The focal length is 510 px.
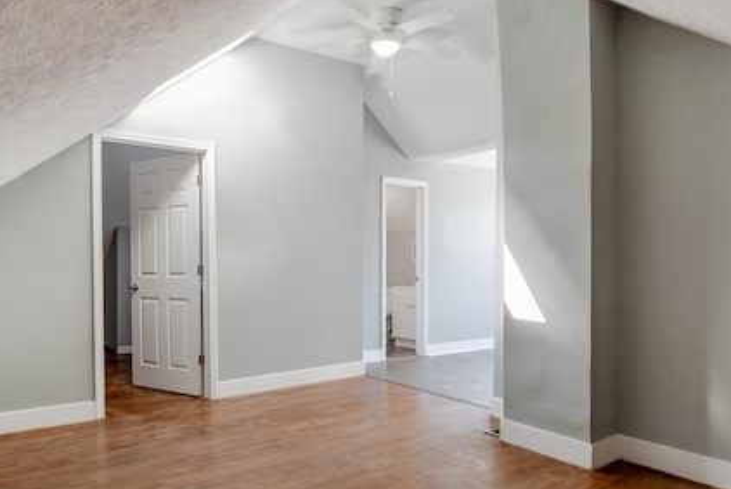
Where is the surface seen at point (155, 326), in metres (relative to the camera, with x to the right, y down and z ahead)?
(-2.00, 0.78, 4.64)

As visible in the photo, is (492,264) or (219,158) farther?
(492,264)

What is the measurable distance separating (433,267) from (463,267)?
0.58 meters

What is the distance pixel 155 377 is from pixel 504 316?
10.6 ft

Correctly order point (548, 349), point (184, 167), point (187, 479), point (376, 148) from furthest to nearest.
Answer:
1. point (376, 148)
2. point (184, 167)
3. point (548, 349)
4. point (187, 479)

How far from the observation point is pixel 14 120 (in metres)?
1.79

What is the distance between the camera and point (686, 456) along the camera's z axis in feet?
9.71

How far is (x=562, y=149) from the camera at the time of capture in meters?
3.25

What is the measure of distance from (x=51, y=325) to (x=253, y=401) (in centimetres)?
173

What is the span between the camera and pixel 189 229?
14.7ft

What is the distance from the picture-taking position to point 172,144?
14.0 feet

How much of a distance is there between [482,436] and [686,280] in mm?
1566

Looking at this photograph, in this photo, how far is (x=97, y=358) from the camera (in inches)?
148

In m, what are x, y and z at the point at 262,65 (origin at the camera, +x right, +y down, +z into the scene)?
(-0.99, -1.67, 4.89)

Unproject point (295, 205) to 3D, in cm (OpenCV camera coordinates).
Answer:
(-71, -37, 504)

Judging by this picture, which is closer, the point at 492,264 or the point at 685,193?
the point at 685,193

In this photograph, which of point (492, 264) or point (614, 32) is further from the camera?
point (492, 264)

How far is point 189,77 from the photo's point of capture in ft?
14.5

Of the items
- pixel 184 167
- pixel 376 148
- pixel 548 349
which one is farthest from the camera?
pixel 376 148

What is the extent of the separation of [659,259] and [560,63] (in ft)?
4.22

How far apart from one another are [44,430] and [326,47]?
3.78m

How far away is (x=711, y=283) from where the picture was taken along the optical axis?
9.62 feet

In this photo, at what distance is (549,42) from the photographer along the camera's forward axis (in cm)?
332
